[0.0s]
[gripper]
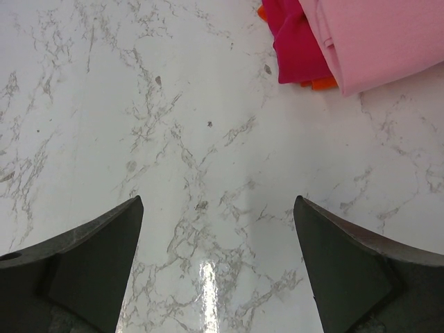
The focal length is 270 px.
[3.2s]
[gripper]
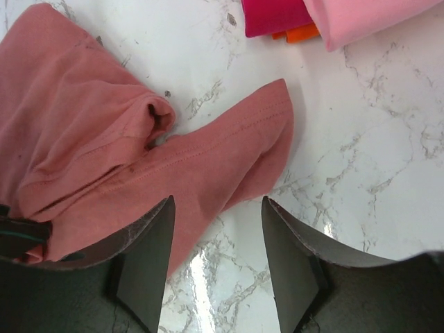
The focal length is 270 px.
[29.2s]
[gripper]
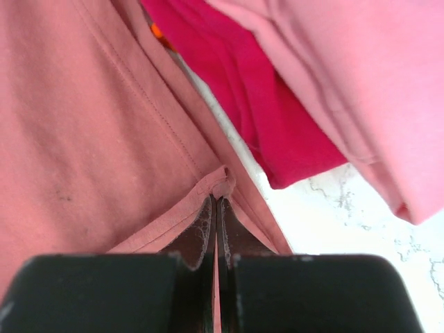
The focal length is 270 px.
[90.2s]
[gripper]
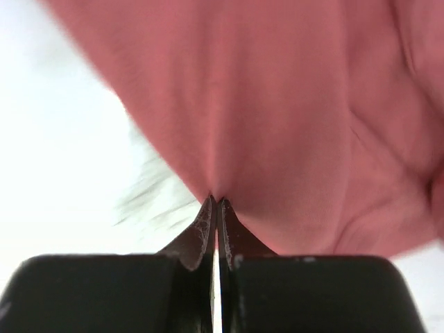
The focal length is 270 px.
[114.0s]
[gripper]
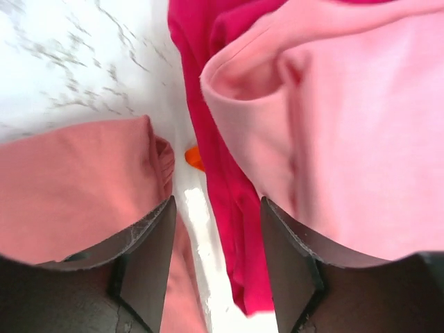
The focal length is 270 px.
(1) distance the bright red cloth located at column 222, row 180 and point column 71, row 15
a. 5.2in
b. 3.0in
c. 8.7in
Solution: a
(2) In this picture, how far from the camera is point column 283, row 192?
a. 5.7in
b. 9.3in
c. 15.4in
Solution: a
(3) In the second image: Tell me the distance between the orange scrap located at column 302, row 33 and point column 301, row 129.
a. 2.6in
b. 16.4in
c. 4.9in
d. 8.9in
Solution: a
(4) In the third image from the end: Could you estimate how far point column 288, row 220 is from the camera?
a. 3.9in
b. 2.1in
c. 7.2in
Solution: c
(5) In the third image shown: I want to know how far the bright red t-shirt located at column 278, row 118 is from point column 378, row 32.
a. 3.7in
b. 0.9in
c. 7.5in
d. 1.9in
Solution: d
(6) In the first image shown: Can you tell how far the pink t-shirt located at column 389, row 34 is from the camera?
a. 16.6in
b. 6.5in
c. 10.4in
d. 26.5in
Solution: b
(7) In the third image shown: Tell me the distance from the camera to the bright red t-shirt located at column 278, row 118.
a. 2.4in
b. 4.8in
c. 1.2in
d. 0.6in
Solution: b
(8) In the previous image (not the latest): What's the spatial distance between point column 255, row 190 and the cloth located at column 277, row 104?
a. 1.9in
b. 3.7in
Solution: a
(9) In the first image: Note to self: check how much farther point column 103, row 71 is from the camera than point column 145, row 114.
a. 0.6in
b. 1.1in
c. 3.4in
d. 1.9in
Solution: d
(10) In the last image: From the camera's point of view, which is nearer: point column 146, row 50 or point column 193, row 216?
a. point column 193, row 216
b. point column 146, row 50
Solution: b
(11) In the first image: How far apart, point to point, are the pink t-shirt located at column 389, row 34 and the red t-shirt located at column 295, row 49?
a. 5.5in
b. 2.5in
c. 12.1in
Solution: b
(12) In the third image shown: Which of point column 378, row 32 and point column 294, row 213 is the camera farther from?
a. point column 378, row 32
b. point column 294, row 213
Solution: b
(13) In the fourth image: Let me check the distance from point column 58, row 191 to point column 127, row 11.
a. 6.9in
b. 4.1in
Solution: b
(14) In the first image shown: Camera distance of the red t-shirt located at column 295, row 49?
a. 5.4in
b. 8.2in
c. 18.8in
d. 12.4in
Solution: b
